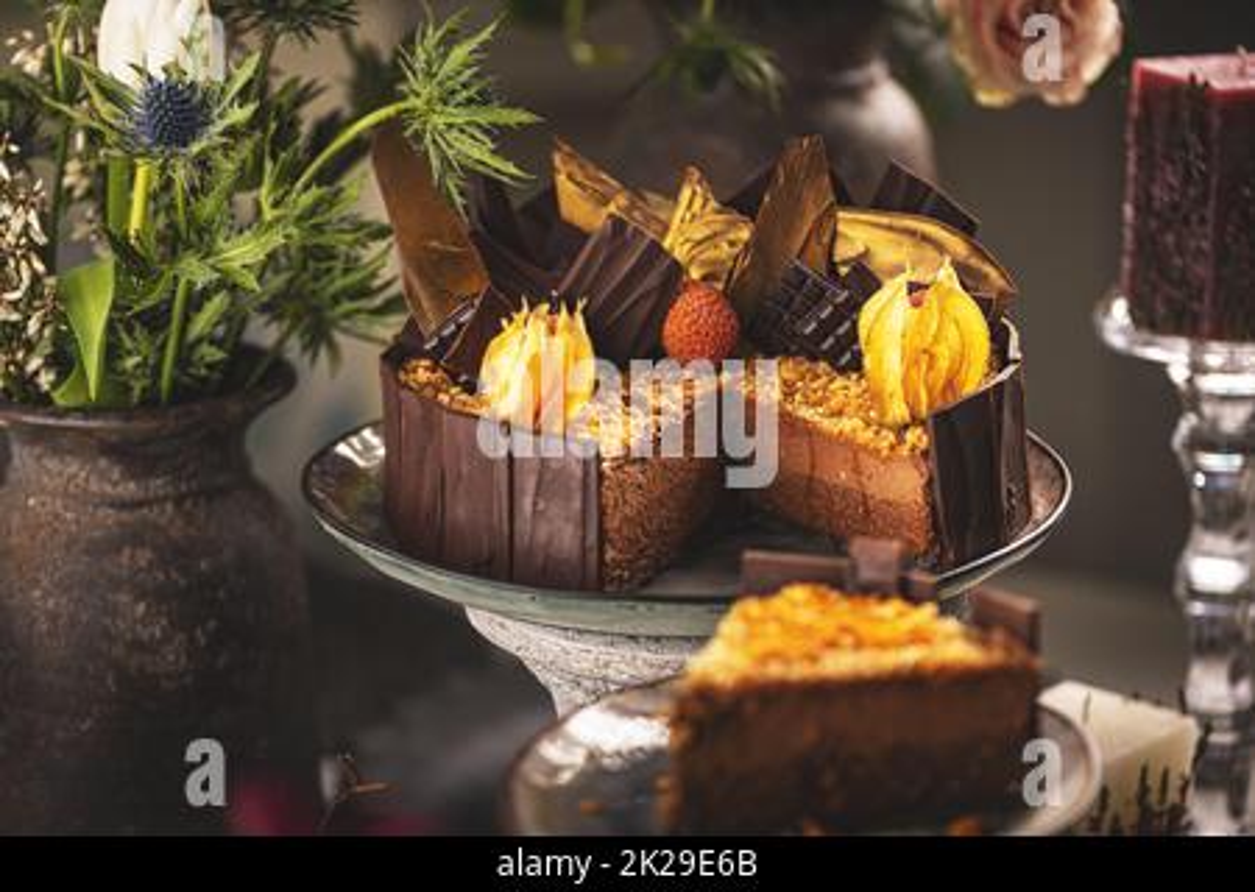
the cake stand near (612, 620) estimated length (mm): 232
the gold-tipped chocolate shard near (425, 232) est. width (mm): 24
the slice of chocolate cake near (846, 717) width (real) (mm): 66
